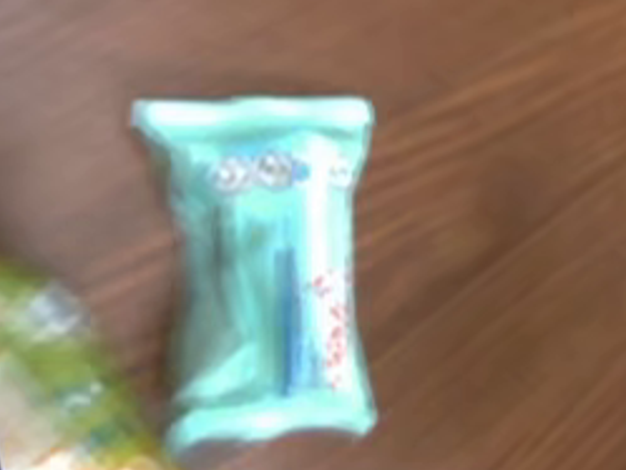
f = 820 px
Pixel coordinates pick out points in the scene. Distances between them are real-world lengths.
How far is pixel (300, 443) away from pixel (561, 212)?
16.0 centimeters
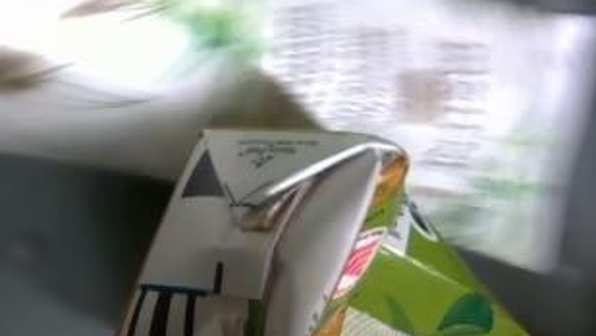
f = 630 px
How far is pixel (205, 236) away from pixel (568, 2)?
17.0 centimeters
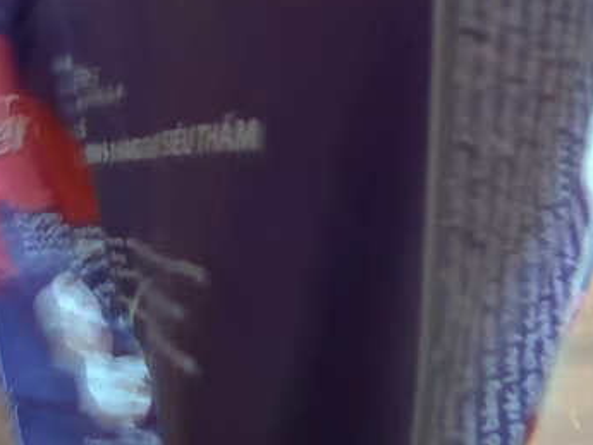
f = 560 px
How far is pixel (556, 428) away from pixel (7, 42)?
22.1 centimeters
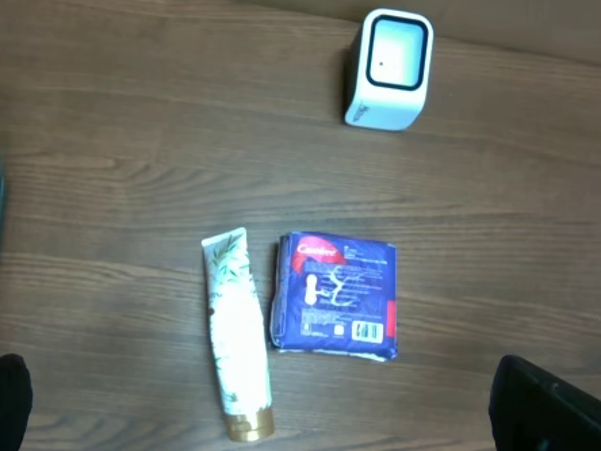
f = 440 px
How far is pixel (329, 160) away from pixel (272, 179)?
8.0 centimeters
